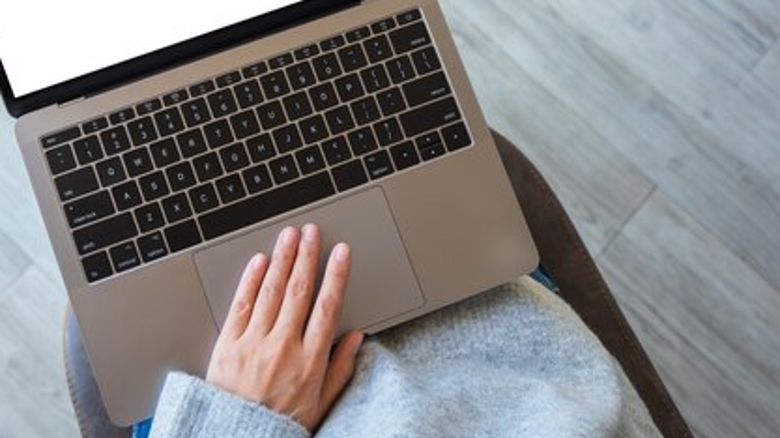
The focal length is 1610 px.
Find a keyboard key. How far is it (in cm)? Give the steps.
Position in the image: (266, 204)
Edge pixels: (202, 229), (330, 182)
Apparent size = sqrt((330 - 202)**2 + (229 - 182)**2) = 136 px
True size ~ 9.3 cm
Distance from the camera = focal length * true size / apparent size = 1610 * 9.3 / 136 = 110.1 cm
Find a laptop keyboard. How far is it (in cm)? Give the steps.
Position in the image: (255, 145)
Edge pixels: (64, 208), (442, 77)
Apparent size = sqrt((442 - 64)**2 + (208 - 77)**2) = 400 px
True size ~ 27.5 cm
Distance from the camera = focal length * true size / apparent size = 1610 * 27.5 / 400 = 110.7 cm
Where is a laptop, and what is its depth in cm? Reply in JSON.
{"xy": [221, 38], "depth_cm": 111.4}
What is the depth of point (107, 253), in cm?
108.5
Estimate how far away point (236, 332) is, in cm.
107.3
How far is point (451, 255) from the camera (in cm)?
110.0
